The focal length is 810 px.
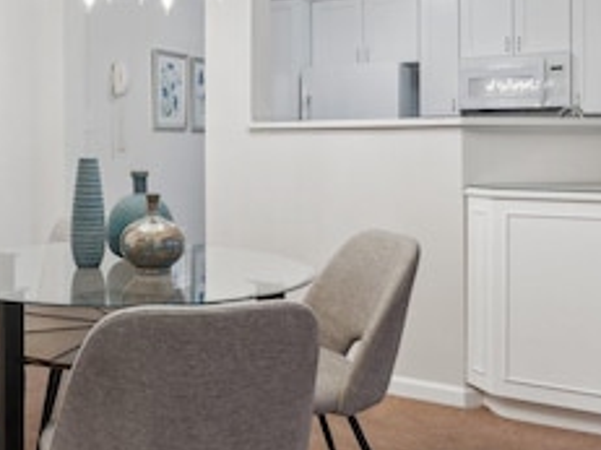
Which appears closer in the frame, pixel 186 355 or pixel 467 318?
pixel 186 355

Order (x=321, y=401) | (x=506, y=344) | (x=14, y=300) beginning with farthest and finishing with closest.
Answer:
(x=506, y=344) > (x=321, y=401) > (x=14, y=300)

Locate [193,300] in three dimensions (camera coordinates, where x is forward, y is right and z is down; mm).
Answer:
(1771, -236, 163)

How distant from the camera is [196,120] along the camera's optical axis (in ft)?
20.7

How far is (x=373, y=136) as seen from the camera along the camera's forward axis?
11.8 ft

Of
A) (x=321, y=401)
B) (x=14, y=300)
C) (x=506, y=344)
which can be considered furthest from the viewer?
(x=506, y=344)

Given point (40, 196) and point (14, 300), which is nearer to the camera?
point (14, 300)

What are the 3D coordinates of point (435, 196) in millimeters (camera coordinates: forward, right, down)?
(3531, 529, -127)

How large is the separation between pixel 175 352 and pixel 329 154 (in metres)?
2.45

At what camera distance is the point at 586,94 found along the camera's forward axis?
5.84 m

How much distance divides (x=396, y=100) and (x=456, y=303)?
2881 mm

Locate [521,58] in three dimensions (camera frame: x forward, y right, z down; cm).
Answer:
(596, 147, -117)

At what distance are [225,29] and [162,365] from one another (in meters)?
2.80

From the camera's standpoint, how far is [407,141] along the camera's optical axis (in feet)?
11.7

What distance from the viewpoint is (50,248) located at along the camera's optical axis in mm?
2469

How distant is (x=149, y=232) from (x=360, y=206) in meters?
1.80

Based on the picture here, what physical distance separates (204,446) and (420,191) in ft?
7.54

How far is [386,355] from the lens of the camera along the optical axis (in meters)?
2.07

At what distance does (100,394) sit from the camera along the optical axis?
4.38ft

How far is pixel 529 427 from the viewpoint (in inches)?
131

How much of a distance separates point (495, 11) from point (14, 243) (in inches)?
151

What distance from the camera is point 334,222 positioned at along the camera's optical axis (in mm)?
3697

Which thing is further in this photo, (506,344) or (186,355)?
(506,344)
